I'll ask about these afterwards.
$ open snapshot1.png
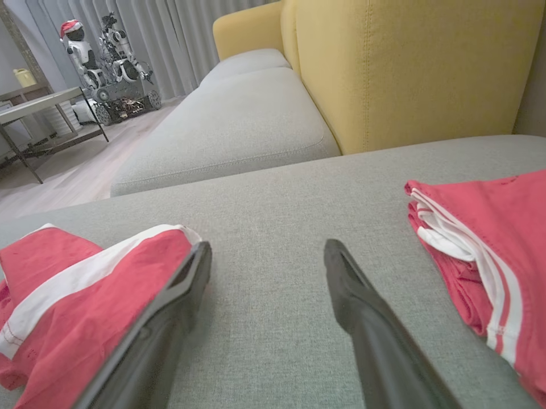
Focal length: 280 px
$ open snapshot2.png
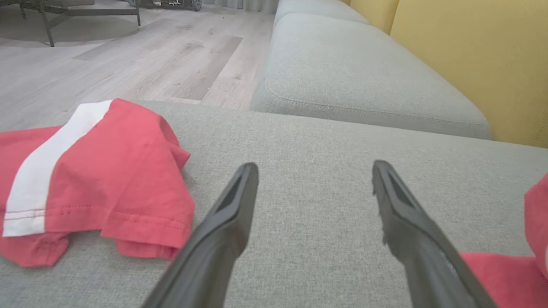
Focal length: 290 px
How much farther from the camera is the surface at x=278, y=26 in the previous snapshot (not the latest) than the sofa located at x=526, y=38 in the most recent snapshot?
196 centimetres.
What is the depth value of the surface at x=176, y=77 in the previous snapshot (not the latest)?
About 358 centimetres.
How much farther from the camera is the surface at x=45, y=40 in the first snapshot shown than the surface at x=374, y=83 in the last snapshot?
263 centimetres.
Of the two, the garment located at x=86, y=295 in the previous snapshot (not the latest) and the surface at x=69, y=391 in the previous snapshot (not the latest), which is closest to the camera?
The surface at x=69, y=391 in the previous snapshot (not the latest).
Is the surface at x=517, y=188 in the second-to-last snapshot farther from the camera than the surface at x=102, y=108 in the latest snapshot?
Nope.
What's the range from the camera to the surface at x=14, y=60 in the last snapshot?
About 147 centimetres.
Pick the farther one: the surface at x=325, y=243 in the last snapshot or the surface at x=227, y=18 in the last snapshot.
The surface at x=227, y=18 in the last snapshot.
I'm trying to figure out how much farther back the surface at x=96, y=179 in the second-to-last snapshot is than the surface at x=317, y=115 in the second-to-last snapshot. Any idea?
About 93 centimetres.
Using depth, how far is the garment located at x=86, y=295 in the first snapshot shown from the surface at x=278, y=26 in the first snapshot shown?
About 284 centimetres.
